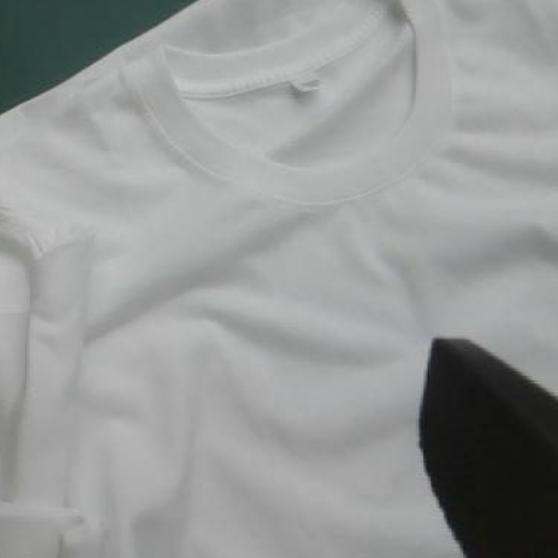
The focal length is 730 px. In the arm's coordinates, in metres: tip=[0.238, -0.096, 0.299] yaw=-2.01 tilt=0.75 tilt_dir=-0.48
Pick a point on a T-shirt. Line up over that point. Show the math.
T-shirt: at (224, 252)
Going straight down, the gripper lands at: (160, 460)
Gap right in the image ≈ 0.034 m
Gap up in the image ≈ 0.099 m
Image right, in the arm's axes = (cos(yaw), sin(yaw)) = (cos(-2.01), sin(-2.01)) = (-0.425, -0.905)
Image up, in the arm's axes = (-sin(yaw), cos(yaw)) = (0.905, -0.425)
Move = gap right * image right + gap up * image up = 0.034 * (-0.425, -0.905) + 0.099 * (0.905, -0.425) = (0.075, -0.073) m
New position = tip + move = (0.238, -0.096) + (0.075, -0.073) = (0.313, -0.169) m
Length of the move = sqrt(0.075^2 + (-0.073)^2) = 0.105 m
Lined up before moving (within 0.02 m)? 0.105 >= 0.02, so no
